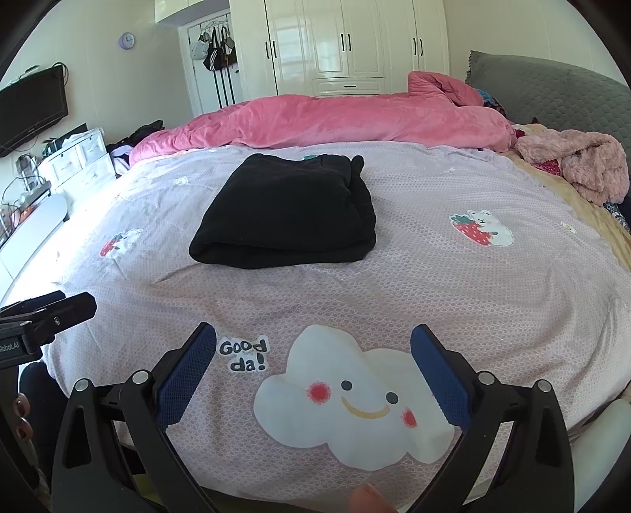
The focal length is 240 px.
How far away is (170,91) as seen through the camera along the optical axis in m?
2.18

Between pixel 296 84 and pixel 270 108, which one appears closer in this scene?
pixel 270 108

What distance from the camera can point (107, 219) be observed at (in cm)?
42.1

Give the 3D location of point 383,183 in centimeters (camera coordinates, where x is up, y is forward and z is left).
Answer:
(12.5, 37.3, -11.6)

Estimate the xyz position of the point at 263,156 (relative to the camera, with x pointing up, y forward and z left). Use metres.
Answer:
(0.182, 0.396, 0.088)

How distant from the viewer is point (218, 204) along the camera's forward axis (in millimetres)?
272

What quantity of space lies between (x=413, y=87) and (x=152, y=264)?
130.1 cm

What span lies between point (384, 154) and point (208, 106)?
3501 mm

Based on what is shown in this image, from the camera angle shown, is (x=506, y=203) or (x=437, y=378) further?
(x=506, y=203)

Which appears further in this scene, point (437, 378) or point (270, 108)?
point (270, 108)

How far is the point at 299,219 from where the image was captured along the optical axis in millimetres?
241

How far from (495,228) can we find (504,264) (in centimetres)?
8.3

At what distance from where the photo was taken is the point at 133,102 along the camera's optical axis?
63.76 inches

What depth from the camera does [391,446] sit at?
11.3 centimetres

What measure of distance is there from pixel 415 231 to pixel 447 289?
0.10m

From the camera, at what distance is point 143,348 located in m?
0.18

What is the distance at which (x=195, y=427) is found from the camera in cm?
13.0

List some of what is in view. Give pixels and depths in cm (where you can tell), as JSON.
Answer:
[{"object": "lilac patterned quilt", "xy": [454, 276], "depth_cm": 20.9}, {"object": "pink duvet", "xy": [335, 118], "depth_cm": 50.0}, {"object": "fluffy pink garment", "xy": [580, 162]}, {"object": "folded black garment", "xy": [288, 213], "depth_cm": 24.4}, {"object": "grey headboard", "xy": [552, 87]}]
